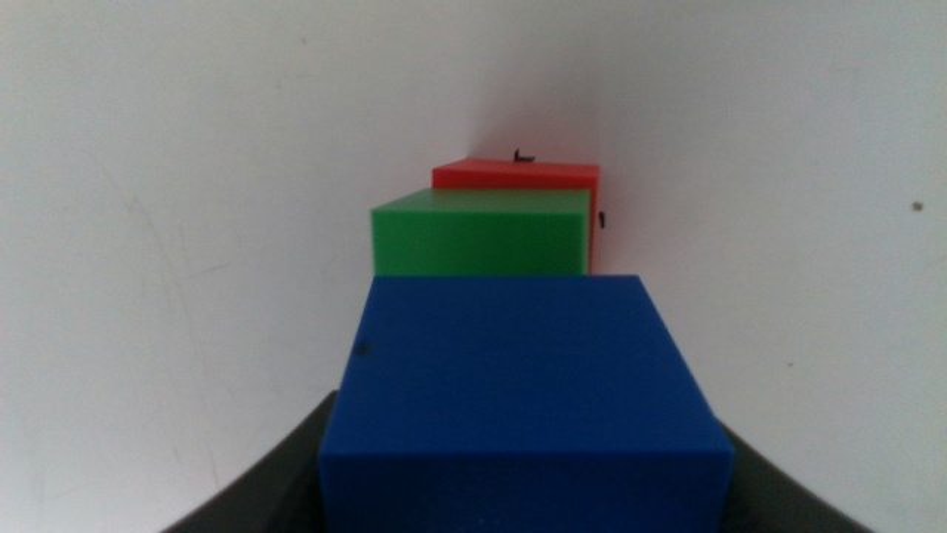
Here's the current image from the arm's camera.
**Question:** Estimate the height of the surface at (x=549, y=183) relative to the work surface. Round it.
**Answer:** Approximately 1 inch.

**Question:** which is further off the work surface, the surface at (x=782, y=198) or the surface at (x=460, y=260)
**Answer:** The surface at (x=460, y=260).

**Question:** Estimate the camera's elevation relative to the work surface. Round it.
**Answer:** Approximately 9 inches.

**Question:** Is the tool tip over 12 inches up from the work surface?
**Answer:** Nope.

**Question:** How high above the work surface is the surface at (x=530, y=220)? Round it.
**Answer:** Approximately 3 inches.

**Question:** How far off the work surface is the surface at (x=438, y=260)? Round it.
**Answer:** Approximately 4 inches.

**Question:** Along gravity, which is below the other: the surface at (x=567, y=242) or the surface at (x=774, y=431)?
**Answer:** The surface at (x=774, y=431).

